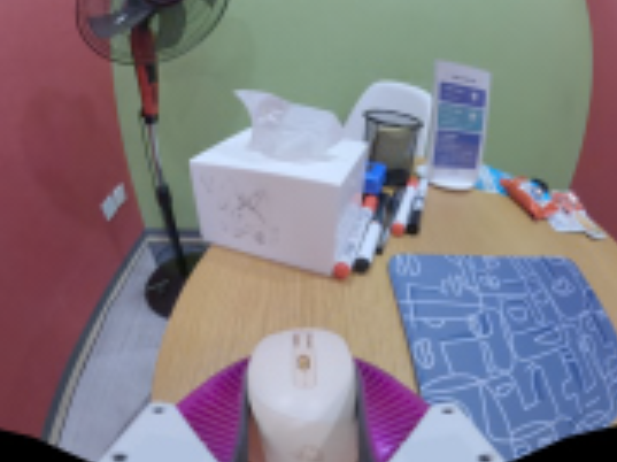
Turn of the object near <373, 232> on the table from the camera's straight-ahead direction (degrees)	20
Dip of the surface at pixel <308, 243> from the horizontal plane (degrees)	89
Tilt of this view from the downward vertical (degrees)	55
